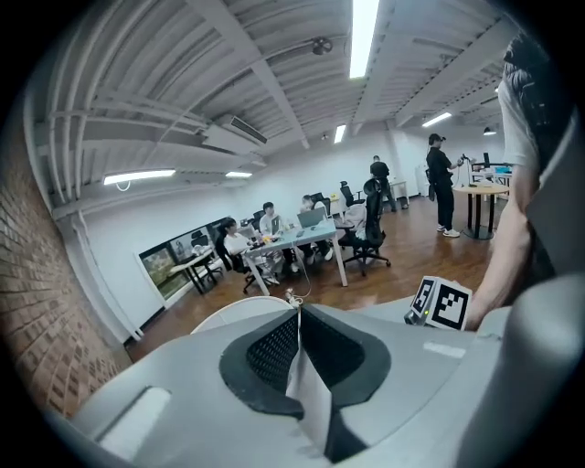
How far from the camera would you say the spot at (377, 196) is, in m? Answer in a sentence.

The range from the camera to the spot at (377, 196) is 1.44 meters.

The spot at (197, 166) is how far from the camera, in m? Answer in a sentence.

The camera's distance to the spot at (197, 166) comes out to 2.98 meters.

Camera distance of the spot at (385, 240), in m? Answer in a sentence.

From where the picture was taken, the spot at (385, 240) is about 2.28 meters away.

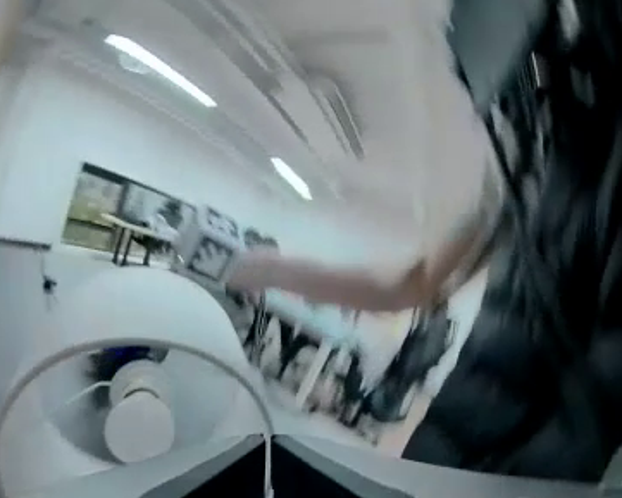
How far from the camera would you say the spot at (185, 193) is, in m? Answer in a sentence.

The range from the camera to the spot at (185, 193) is 4.40 meters.

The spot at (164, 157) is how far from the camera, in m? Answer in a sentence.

The camera's distance to the spot at (164, 157) comes out to 3.83 meters.

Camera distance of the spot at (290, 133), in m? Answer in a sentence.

From where the picture was taken, the spot at (290, 133) is about 3.21 meters away.

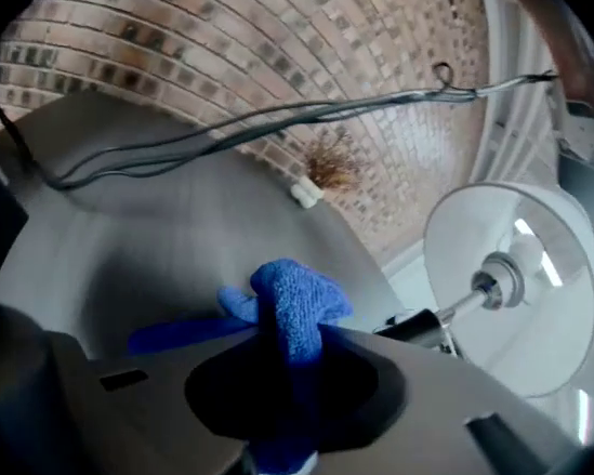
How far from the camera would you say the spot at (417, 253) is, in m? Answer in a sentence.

The range from the camera to the spot at (417, 253) is 2.97 meters.

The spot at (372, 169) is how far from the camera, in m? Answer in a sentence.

The camera's distance to the spot at (372, 169) comes out to 0.84 meters.

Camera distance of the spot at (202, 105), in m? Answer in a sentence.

From where the picture was taken, the spot at (202, 105) is about 0.35 meters away.

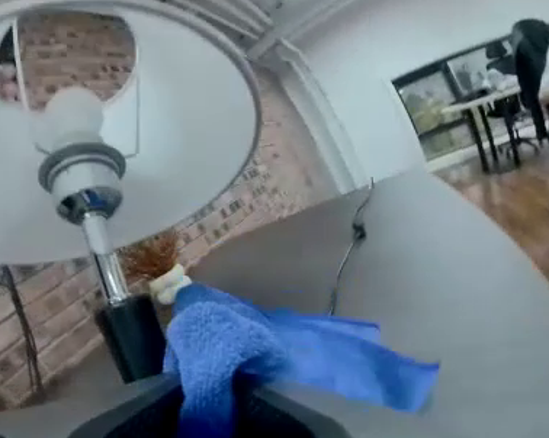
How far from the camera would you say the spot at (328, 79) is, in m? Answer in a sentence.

The range from the camera to the spot at (328, 79) is 3.15 meters.

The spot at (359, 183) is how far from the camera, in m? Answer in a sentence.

The camera's distance to the spot at (359, 183) comes out to 3.41 meters.

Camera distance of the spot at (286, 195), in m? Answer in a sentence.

From where the picture was taken, the spot at (286, 195) is about 1.82 meters away.

